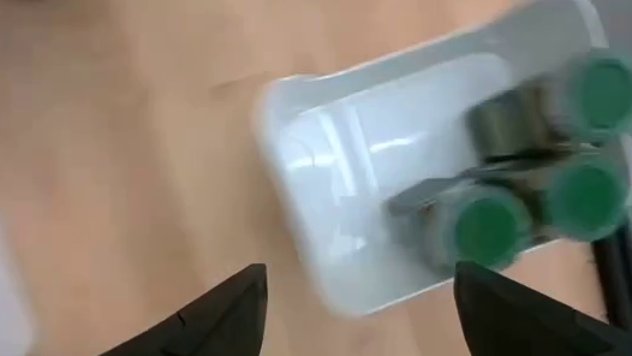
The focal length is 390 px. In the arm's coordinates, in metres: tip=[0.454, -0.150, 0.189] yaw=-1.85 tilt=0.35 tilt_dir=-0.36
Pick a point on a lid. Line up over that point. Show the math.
Lid: at (586, 193)
Where the gripper would land: (331, 233)
Offset right in the image: about 0.123 m
Offset up in the image: about 0.027 m
Image right, in the arm's axes = (cos(yaw), sin(yaw)) = (cos(-1.85), sin(-1.85)) = (-0.276, -0.961)
Image up, in the arm's axes = (-sin(yaw), cos(yaw)) = (0.961, -0.276)
Move = offset right * image right + offset up * image up = 0.123 * (-0.276, -0.961) + 0.027 * (0.961, -0.276) = (-0.008, -0.126) m
Goal = tip + move = (0.454, -0.150) + (-0.008, -0.126) = (0.446, -0.276) m
Distance to move = sqrt((-0.008)^2 + (-0.126)^2) = 0.126 m
Lined up already (within 0.02 m)? 0.126 >= 0.02, so no
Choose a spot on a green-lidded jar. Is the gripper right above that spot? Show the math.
Green-lidded jar: at (594, 90)
Where the gripper would land: (331, 233)
Offset right in the image: about 0.125 m
Offset up in the image: about 0.078 m
Image right, in the arm's axes = (cos(yaw), sin(yaw)) = (cos(-1.85), sin(-1.85)) = (-0.276, -0.961)
Image up, in the arm's axes = (-sin(yaw), cos(yaw)) = (0.961, -0.276)
Move = offset right * image right + offset up * image up = 0.125 * (-0.276, -0.961) + 0.078 * (0.961, -0.276) = (0.040, -0.142) m
Goal = tip + move = (0.454, -0.150) + (0.040, -0.142) = (0.494, -0.292) m
Distance to move = sqrt(0.040^2 + (-0.142)^2) = 0.148 m
Lined up (within 0.02 m)? 0.148 >= 0.02, so no
